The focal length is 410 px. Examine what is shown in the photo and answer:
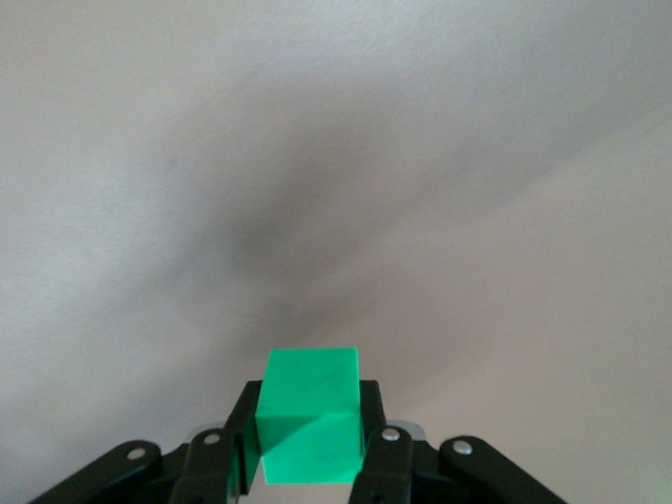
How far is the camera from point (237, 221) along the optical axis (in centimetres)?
26.5

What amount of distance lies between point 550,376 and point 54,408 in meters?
0.413

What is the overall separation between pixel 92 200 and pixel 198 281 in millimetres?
85

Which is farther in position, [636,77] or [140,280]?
[140,280]

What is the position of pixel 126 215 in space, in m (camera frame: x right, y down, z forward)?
(-0.139, -0.025, 0.264)

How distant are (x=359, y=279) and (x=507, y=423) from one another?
191mm

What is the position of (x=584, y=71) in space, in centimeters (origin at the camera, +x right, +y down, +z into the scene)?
(13.7, -10.1, 22.4)

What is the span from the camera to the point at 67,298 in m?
0.293

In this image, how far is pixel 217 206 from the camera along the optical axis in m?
0.261

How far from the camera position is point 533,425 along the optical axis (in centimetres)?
34.5

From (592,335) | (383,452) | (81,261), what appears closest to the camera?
(383,452)

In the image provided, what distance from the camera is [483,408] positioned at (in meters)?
0.337

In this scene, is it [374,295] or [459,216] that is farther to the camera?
[374,295]

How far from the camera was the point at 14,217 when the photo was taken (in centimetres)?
26.5

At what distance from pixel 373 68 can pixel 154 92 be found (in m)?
0.125

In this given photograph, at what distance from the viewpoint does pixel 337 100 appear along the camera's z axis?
23.2 centimetres

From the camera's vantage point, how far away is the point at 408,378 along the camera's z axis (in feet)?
1.060

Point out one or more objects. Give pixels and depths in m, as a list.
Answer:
- cube (312, 414): 0.131 m
